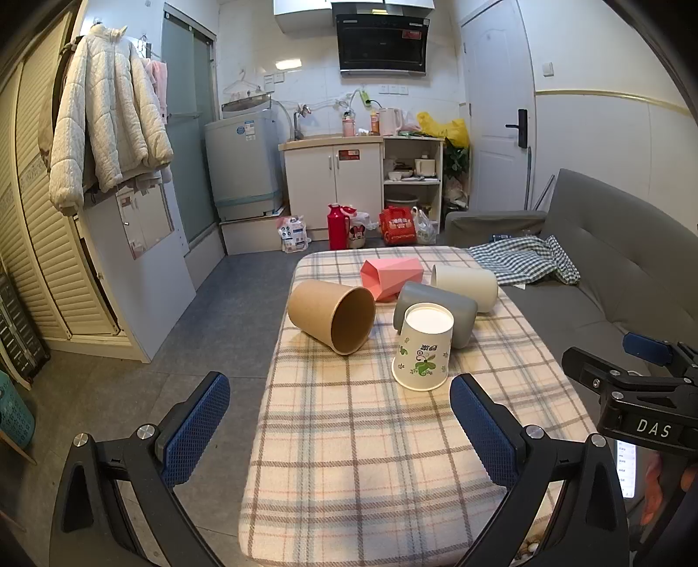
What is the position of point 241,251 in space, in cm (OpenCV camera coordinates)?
(-79.8, -37.9, 206.2)

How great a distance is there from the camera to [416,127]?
176.3 cm

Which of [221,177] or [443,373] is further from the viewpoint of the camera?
[221,177]

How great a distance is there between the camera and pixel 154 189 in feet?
3.574

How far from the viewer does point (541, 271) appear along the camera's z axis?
805 millimetres

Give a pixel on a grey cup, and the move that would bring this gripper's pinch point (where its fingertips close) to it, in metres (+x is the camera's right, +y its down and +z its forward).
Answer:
(462, 314), offset (0.153, -0.015, 0.177)

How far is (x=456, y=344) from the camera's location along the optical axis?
1.043ft

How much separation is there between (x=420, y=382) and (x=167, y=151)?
113.2 centimetres

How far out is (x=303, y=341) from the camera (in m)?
0.372

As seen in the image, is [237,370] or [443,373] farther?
[237,370]

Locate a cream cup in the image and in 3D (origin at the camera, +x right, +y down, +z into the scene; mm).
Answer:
(465, 281), at (188, -25, 368)

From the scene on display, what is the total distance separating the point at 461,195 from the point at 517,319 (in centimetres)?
215.6

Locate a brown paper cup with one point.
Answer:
(333, 314)

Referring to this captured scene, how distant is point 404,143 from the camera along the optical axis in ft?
6.163

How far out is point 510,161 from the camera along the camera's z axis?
134.3cm

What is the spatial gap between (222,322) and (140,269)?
514 millimetres

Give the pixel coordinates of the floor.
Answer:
[209, 331]

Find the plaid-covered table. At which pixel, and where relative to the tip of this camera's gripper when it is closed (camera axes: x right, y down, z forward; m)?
(371, 457), offset (0.031, 0.119, 0.095)

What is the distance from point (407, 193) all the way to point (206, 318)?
70.16 inches

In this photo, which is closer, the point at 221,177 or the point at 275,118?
the point at 221,177

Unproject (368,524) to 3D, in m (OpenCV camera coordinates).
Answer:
(0.025, 0.193, 0.167)

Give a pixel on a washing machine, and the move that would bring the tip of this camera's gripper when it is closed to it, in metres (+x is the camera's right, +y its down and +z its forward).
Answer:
(242, 165), offset (-0.695, -0.991, 1.550)

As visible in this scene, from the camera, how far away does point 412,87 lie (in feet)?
5.698
